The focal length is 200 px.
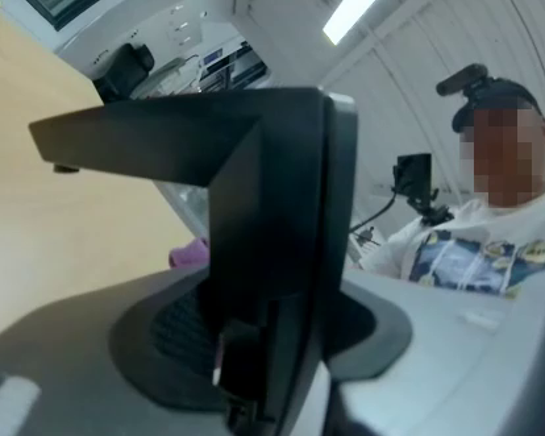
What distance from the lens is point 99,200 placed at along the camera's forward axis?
1.161ft

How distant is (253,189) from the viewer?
65 millimetres

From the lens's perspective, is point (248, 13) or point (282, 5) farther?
point (248, 13)

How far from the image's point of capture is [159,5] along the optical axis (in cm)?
93.6

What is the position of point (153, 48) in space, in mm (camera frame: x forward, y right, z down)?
(1324, -1220, -1676)

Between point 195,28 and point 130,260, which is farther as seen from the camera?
point 195,28

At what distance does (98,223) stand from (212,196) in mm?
415

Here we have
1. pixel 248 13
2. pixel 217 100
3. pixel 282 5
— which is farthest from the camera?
pixel 248 13

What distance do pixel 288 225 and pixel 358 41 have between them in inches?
85.97

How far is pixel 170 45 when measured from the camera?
4.767 ft

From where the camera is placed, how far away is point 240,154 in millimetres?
62

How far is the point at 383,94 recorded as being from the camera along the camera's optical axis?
1.633 m

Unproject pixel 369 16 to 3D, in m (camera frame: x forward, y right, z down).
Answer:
(0.974, 0.823, -1.505)

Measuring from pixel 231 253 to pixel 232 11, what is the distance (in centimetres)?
357.1

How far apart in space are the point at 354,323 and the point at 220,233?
6.6 centimetres

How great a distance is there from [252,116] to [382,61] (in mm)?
2127

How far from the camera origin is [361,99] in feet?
6.301

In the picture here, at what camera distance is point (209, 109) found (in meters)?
0.058

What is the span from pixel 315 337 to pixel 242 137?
8.7 cm

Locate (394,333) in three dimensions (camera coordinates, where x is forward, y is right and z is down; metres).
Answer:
(0.069, 0.046, 0.046)

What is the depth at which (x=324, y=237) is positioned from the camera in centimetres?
7.2

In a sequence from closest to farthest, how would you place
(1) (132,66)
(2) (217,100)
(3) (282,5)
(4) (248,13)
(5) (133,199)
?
(2) (217,100) < (5) (133,199) < (1) (132,66) < (3) (282,5) < (4) (248,13)

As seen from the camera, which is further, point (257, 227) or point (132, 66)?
point (132, 66)
